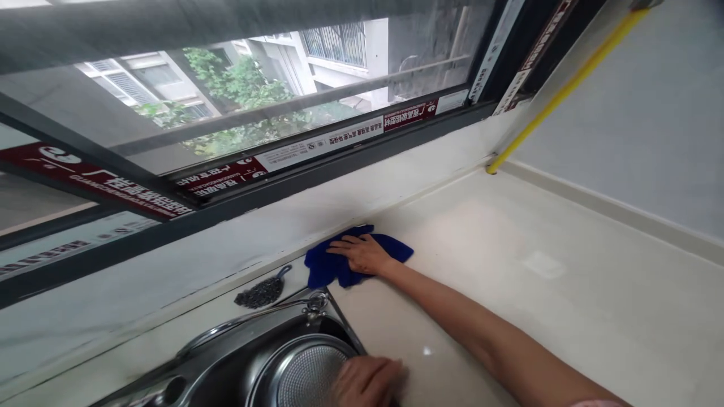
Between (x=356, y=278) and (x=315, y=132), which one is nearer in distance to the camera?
(x=315, y=132)

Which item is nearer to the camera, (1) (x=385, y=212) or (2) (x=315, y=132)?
(2) (x=315, y=132)

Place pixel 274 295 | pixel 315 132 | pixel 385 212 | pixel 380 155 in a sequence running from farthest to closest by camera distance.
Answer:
pixel 385 212 > pixel 274 295 > pixel 380 155 > pixel 315 132

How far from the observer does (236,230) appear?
0.388 m

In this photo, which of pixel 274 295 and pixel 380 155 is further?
pixel 274 295

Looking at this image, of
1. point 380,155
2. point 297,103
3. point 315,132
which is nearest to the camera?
point 297,103

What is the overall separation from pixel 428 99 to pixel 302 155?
0.261 meters

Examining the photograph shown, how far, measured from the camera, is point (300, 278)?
420mm

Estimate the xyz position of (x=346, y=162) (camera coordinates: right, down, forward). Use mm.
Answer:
(-35, -88, 305)

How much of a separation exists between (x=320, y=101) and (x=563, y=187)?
68.3cm

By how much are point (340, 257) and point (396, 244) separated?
0.466ft

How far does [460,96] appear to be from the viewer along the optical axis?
1.200ft

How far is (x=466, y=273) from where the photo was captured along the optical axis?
40.1 cm

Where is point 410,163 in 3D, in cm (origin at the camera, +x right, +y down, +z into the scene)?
(11.0, -13.6, 47.7)

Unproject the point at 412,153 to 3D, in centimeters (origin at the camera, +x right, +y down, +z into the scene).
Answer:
(11.4, -16.5, 46.6)

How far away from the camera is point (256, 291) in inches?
14.73

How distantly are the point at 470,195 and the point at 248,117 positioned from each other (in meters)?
0.632

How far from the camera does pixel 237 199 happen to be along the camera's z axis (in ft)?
0.867

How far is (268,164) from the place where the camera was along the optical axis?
10.74 inches

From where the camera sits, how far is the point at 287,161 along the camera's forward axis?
285 mm

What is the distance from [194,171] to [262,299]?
1.099 ft

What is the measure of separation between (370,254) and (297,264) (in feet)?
0.610

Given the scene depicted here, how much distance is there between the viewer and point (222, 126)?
21.4 cm
